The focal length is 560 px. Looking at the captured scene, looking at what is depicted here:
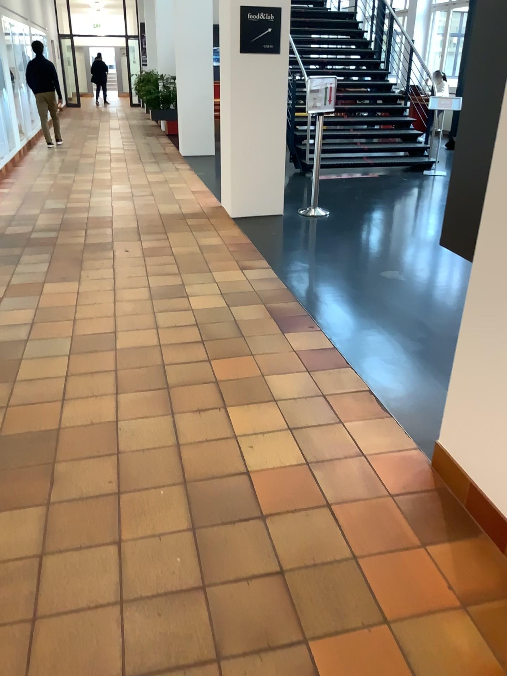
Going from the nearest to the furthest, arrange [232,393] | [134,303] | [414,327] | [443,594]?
[443,594]
[232,393]
[414,327]
[134,303]

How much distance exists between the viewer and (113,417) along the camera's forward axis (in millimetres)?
2590

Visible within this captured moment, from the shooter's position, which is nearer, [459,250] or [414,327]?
[459,250]

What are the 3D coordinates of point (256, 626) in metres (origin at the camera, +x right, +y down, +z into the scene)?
(0.01, 0.85, 1.62)

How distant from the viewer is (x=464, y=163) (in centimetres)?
192

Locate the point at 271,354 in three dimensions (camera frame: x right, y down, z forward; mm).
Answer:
(111, 132, 3184)

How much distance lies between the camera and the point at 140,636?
5.20 feet

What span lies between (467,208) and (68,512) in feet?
5.84

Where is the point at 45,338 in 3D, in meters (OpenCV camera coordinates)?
(-1.23, 0.04, 3.34)

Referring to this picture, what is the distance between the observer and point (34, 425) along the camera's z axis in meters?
2.53

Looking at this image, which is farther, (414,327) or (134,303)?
(134,303)

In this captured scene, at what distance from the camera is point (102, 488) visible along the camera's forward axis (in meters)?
2.15

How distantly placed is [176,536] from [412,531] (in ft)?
2.68

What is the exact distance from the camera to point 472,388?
1.99 meters

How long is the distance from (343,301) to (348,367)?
3.05ft

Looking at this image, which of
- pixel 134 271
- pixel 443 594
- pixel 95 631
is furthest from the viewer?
pixel 134 271

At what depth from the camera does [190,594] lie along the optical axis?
67.6 inches

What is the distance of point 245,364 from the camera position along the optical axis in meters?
3.06

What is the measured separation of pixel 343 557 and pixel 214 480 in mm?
590

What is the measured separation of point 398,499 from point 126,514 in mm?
1004

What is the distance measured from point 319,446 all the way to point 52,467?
1.10 m

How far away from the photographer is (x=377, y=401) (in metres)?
2.76

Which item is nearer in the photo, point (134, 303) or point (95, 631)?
point (95, 631)
